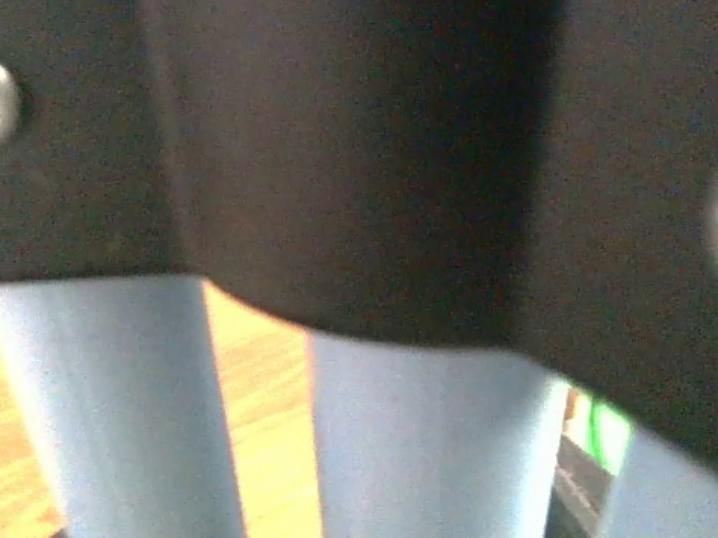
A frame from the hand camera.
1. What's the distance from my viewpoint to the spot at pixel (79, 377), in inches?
about 2.0 in
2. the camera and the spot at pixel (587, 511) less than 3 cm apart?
no
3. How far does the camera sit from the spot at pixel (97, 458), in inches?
about 2.1 in
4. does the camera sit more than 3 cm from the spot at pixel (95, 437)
yes
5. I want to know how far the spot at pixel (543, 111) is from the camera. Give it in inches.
about 1.6 in
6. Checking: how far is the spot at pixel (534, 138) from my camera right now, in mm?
about 42 mm
